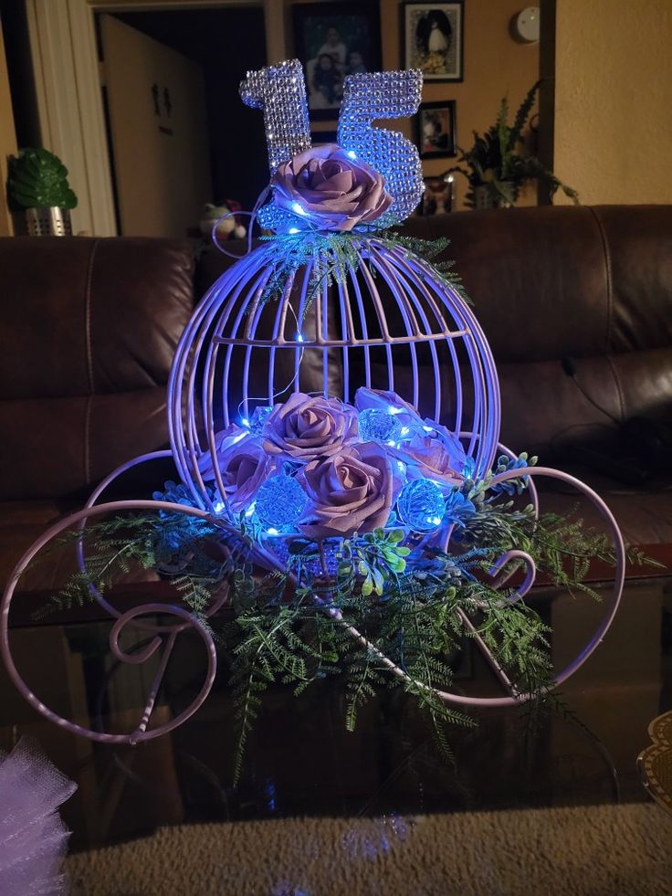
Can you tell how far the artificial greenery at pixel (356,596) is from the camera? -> About 71.3 cm.
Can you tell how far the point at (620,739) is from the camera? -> About 74.0 cm.
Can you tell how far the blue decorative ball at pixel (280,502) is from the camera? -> About 74.3 cm.
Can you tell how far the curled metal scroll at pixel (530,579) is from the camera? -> About 79.1 cm.
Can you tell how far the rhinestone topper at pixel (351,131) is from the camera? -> About 79.1 cm.
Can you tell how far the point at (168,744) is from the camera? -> About 75.0 cm.
